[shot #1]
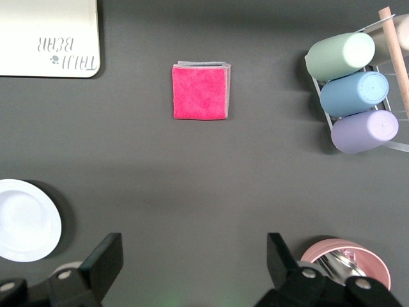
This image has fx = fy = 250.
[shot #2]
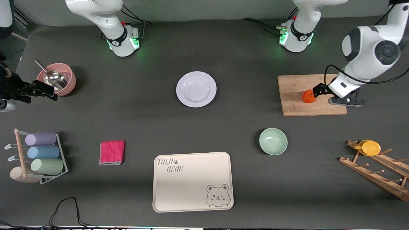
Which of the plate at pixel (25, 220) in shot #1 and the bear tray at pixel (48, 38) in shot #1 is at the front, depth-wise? bear tray
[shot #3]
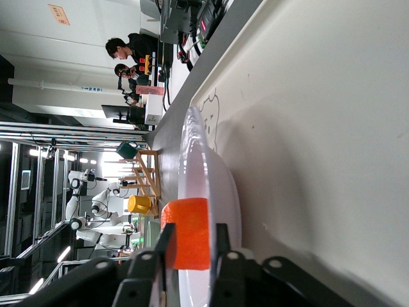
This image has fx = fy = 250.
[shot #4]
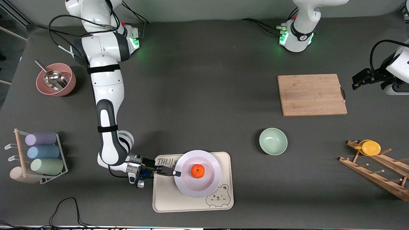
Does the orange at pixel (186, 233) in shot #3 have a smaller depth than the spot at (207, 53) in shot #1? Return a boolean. True
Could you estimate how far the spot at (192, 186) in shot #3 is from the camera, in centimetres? 30.1
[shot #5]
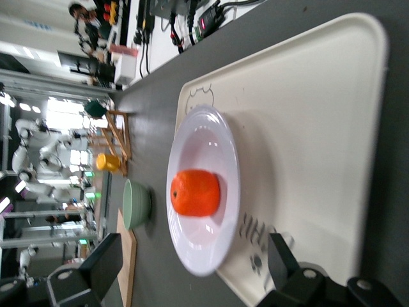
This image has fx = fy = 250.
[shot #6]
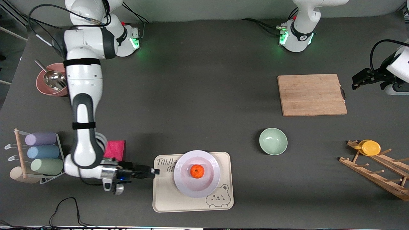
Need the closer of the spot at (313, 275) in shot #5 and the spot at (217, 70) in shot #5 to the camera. spot at (313, 275) in shot #5
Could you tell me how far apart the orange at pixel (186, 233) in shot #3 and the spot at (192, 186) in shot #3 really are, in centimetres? 10.6
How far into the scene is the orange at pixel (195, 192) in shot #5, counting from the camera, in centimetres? 31.3
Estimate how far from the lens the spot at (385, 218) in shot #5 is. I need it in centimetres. 16.1
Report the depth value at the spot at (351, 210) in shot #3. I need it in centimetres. 10.8
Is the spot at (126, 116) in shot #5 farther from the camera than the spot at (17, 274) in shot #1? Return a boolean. True
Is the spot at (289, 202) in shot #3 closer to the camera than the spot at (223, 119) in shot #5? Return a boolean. True
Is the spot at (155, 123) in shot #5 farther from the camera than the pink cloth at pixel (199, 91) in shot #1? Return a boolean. True
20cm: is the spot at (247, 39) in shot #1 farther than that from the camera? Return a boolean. True
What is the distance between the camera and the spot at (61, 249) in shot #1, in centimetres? 65.8
